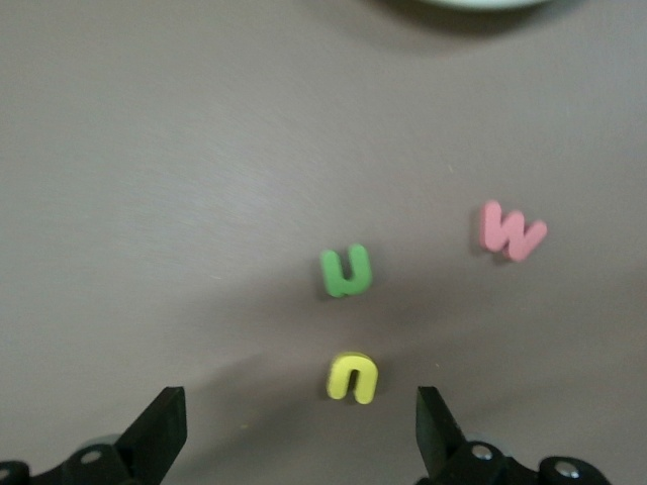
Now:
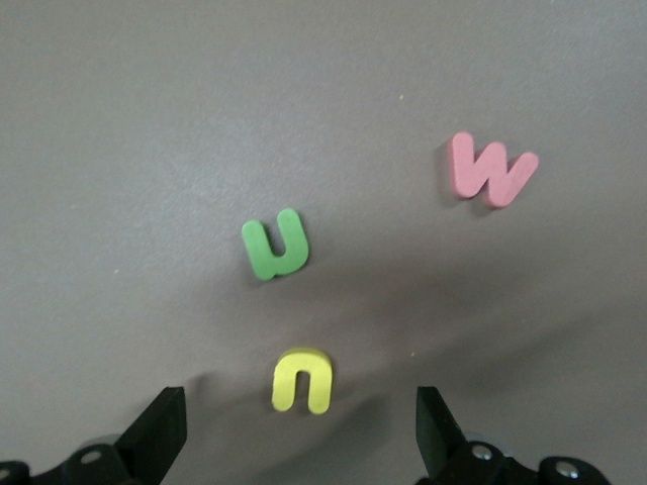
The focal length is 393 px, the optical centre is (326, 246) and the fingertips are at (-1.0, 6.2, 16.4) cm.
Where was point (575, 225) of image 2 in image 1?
[568, 280]
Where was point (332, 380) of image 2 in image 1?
[377, 379]
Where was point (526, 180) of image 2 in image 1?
[537, 242]
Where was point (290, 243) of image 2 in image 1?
[357, 270]
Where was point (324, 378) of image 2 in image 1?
[371, 377]
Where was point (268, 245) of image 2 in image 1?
[340, 270]
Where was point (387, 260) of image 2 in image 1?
[427, 291]
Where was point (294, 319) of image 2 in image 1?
[354, 329]
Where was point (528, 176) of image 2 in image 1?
[538, 239]
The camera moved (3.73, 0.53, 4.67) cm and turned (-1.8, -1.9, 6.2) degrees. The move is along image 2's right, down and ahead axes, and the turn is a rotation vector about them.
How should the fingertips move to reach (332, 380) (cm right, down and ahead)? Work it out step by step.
In image 1: (377, 379)
Lens distortion: small
Without the rotation = (377, 379) rotated by (1.8, 1.9, -6.2) degrees = (403, 359)
Shift in x = 403 - 332 = 71 px
Pixels from centre = 403 - 326 = 77 px
Depth = (focal length * move right - pixels from centre * move ahead) / shift = (393 * 3.73 - 77 * 4.67) / 71 = (1465.89 - 359.59) / 71 = 1106.3 / 71 = 15.6 cm
Right of the camera = (x - centre x) * depth / focal length = (332 - 326) * 15.6 / 393 = 0.2 cm
Down from the camera = (y - centre y) * depth / focal length = (380 - 246) * 15.6 / 393 = 5.3 cm
From the fingertips = (right, down, depth) - fingertips = (0.2, 5.3, 15.6) - (-1.0, 6.2, 16.4) = (1.2, -0.9, -0.8) cm
Between the fingers? yes
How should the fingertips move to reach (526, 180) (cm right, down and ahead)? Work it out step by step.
In image 1: (537, 242)
Lens distortion: small
Without the rotation = (537, 242) rotated by (1.8, 1.9, -6.2) degrees = (552, 206)
Shift in x = 552 - 526 = 26 px
Pixels from centre = 552 - 326 = 226 px
Depth = (focal length * move right - pixels from centre * move ahead) / shift = (393 * 3.73 - 226 * 4.67) / 26 = (1465.89 - 1055.42) / 26 = 410.47 / 26 = 15.8 cm
Right of the camera = (x - centre x) * depth / focal length = (526 - 326) * 15.8 / 393 = 8.0 cm
Down from the camera = (y - centre y) * depth / focal length = (180 - 246) * 15.8 / 393 = -2.7 cm
From the fingertips = (right, down, depth) - fingertips = (8.0, -2.7, 15.8) - (-1.0, 6.2, 16.4) = (9.0, -8.9, -0.6) cm
Between the fingers? no
